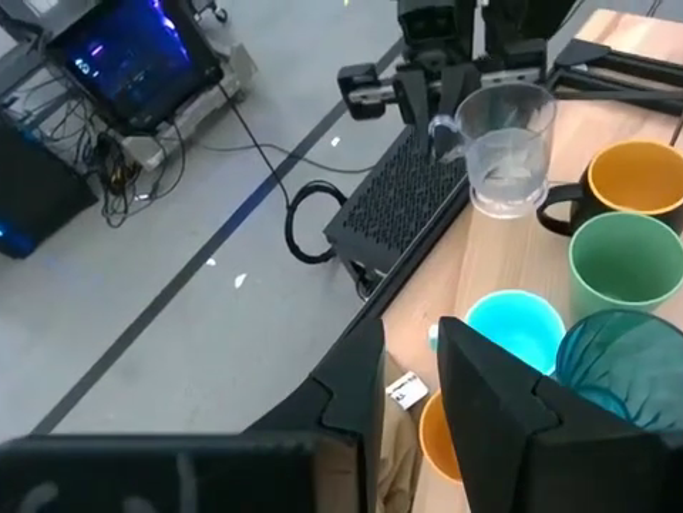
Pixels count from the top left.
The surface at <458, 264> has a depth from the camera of 0.58 m.
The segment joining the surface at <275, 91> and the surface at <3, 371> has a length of 1.75 m.
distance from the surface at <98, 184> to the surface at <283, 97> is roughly 1.04 m
